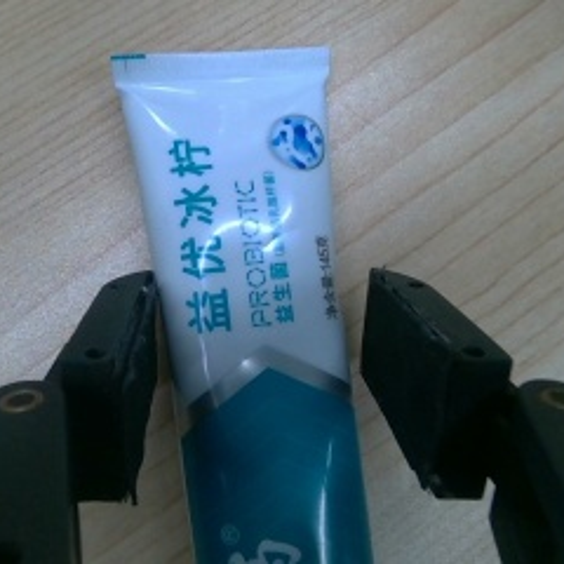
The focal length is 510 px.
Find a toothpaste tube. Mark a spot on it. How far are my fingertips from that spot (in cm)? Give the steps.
Where the fingertips would meet: pixel (252, 316), depth ~ 11.4 cm
Toothpaste tube: pixel (238, 236), depth ~ 8.4 cm
Forward = object depth - fingertip depth = 8.4 - 11.4 = -3.0 cm
Right of the fingertips ~ -0.5 cm
Down from the fingertips ~ -1.5 cm
Straight-line distance = sqrt(forward**2 + right**2 + down**2) = sqrt((-3.0)**2 + (-0.5)**2 + (-1.5)**2) = 3.4 cm
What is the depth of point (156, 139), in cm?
8.7
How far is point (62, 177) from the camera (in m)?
0.115
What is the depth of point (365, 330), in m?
0.092
